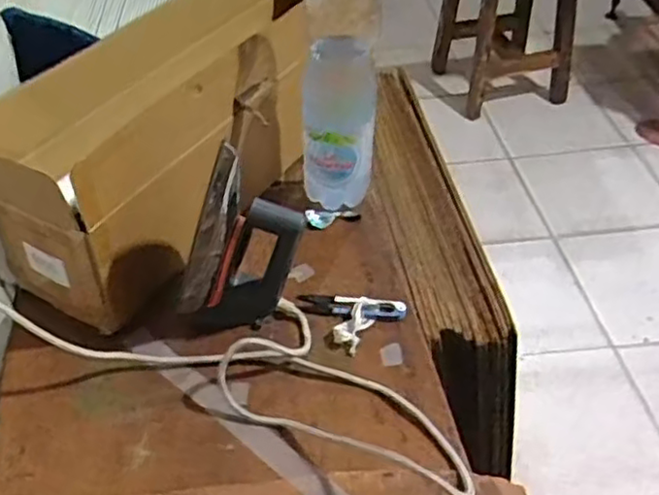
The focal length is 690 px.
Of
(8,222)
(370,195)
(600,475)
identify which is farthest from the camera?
(600,475)

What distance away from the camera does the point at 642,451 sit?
1.539m

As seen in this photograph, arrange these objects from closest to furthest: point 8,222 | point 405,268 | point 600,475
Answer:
point 8,222
point 405,268
point 600,475

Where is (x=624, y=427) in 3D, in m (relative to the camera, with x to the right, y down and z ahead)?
(0.660, 0.406, 1.594)

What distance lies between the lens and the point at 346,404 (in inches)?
27.26

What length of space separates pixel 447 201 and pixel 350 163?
164 mm

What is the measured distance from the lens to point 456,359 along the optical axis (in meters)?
0.788

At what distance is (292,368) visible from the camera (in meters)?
0.719

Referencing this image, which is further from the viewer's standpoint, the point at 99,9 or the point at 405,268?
the point at 99,9

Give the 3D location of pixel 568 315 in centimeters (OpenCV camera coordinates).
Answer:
(62.4, 18.1, 185.9)

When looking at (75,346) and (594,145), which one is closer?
(75,346)

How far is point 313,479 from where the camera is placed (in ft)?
2.059

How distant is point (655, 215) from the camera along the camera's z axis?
2141 millimetres

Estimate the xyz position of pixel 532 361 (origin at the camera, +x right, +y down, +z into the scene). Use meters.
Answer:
(0.497, 0.282, 1.735)

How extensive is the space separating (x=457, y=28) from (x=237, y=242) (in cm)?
222.1

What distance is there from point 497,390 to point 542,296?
3.908ft

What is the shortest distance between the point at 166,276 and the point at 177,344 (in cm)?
8.2

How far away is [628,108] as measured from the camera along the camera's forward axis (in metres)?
2.572

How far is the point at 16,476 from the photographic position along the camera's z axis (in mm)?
633

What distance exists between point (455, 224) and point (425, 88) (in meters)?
1.967

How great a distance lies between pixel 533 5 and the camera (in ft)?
9.001

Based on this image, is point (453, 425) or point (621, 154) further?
point (621, 154)

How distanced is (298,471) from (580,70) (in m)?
2.417
